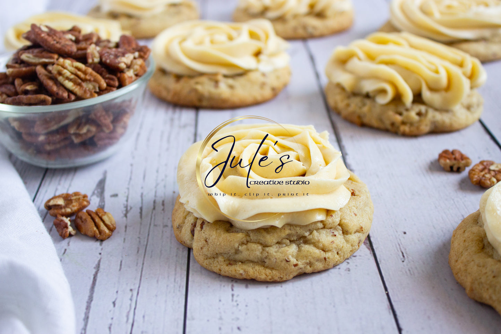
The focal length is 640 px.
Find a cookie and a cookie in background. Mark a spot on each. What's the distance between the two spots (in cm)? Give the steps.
Cookie: at (277, 241), depth ≈ 27.3 cm
Cookie in background: at (405, 85), depth ≈ 36.3 cm
Offset in the image plane ≈ 10.9 cm
Depth offset = 36.3 − 27.3 = 9.0 cm
Straight-line distance = √(offset in the image plane² + depth offset²) = √(10.9² + 9.0²) = 14.1 cm
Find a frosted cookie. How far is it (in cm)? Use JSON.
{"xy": [270, 204], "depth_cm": 26.3}
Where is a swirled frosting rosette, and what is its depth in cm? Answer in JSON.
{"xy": [264, 177], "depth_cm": 27.6}
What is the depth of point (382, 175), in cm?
34.3
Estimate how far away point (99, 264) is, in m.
0.287
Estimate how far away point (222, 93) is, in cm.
40.3
